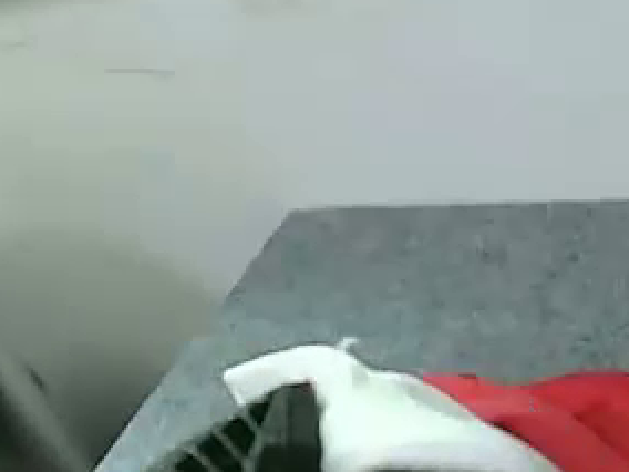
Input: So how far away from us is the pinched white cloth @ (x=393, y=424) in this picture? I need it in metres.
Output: Approximately 0.122 metres.
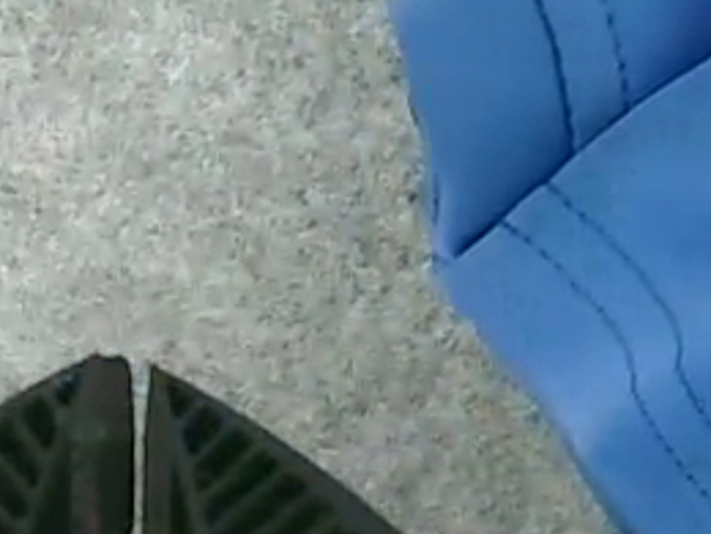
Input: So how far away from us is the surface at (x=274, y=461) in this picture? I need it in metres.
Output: Approximately 0.117 metres.
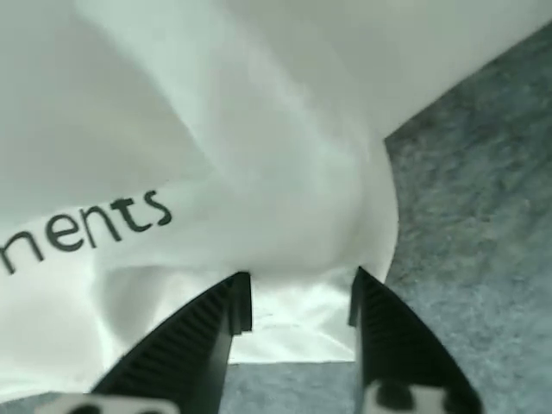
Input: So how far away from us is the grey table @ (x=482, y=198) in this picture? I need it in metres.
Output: Approximately 0.115 metres.
